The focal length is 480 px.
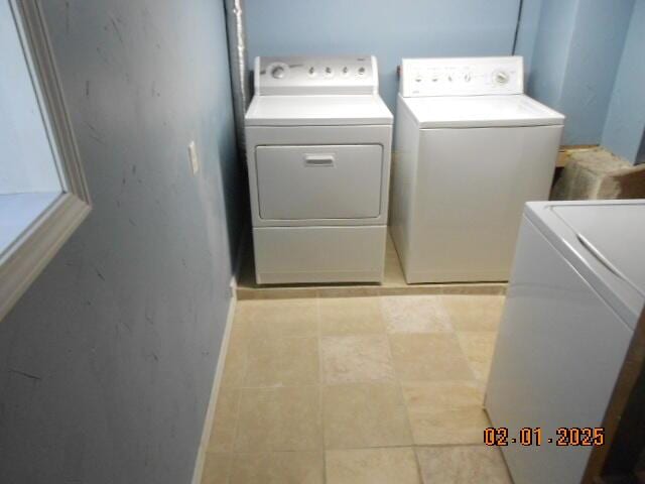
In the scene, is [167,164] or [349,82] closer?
[167,164]

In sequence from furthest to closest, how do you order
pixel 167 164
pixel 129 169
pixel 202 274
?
pixel 202 274 → pixel 167 164 → pixel 129 169

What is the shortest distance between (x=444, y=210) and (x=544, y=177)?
0.46 metres

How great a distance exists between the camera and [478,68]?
2.47 meters

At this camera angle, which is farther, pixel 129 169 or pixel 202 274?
pixel 202 274

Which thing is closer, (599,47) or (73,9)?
(73,9)

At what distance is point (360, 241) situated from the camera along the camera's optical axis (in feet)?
7.63

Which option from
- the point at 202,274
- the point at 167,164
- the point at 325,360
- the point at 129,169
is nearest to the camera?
the point at 129,169

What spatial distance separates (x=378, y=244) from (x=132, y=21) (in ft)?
5.01

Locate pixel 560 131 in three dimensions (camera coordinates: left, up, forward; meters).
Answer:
(-1.04, 0.48, 2.09)

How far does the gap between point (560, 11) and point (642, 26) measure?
0.38m

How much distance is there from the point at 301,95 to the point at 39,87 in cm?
188

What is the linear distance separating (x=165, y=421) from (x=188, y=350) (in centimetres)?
27

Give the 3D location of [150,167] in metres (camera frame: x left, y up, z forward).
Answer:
(0.41, 0.18, 1.15)

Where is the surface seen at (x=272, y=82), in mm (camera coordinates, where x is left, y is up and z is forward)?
(255, 816, 2453)

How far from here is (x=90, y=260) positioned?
0.82 metres

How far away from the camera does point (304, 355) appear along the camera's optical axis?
2.05 metres

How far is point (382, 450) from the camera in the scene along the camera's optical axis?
1.62m

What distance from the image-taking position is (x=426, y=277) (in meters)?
2.43

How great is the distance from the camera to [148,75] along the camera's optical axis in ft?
3.79

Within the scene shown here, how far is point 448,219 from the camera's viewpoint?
2270mm

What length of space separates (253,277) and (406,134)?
1067 millimetres

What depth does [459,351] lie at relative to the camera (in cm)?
206
